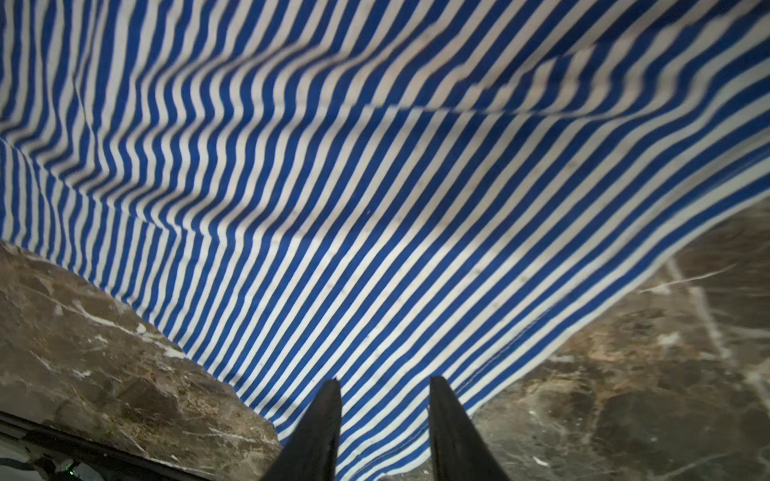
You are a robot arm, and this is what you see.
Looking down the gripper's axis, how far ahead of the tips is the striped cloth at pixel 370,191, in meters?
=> 0.065 m
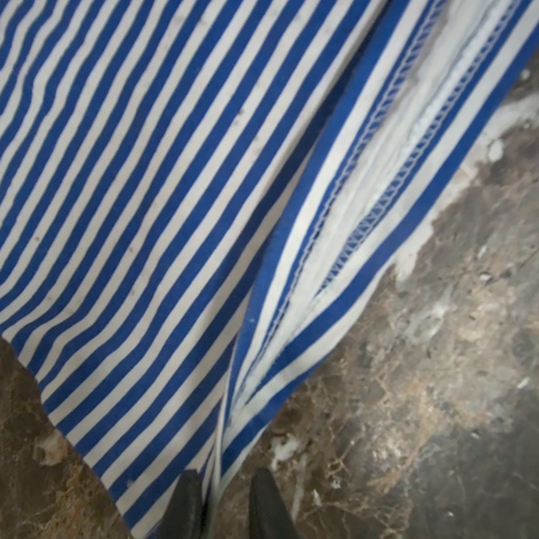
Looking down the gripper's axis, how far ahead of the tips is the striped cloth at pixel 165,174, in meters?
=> 0.062 m
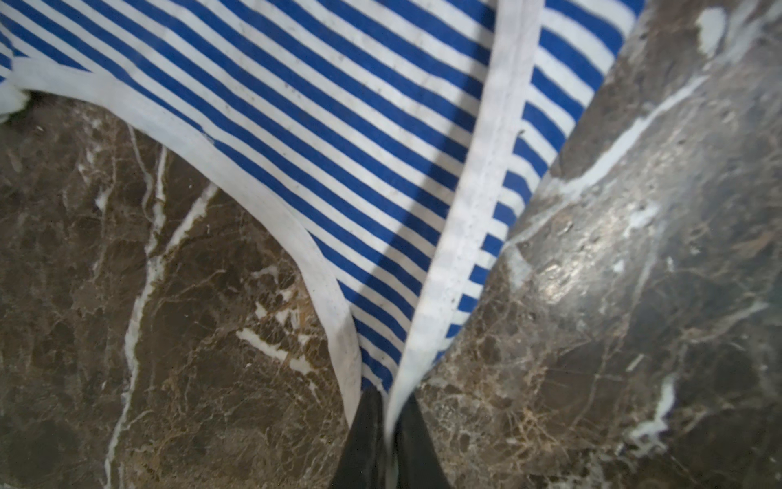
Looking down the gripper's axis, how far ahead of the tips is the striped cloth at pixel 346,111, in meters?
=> 0.050 m
